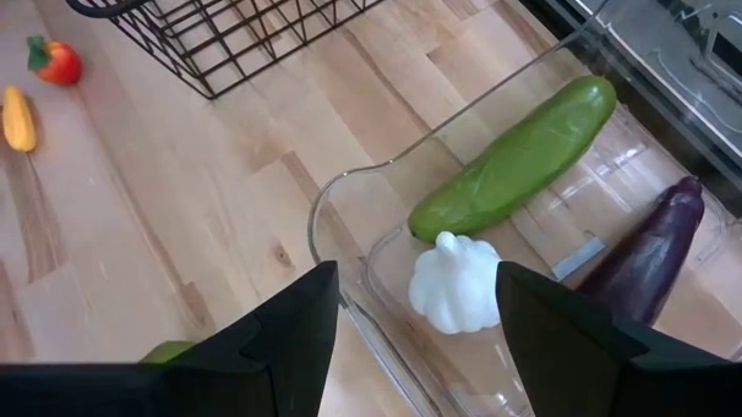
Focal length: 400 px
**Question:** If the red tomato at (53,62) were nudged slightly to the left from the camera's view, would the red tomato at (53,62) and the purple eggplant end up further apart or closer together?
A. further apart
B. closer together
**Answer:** A

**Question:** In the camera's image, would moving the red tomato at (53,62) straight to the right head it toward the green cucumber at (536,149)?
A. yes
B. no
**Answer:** A

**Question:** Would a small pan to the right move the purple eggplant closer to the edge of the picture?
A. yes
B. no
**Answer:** B

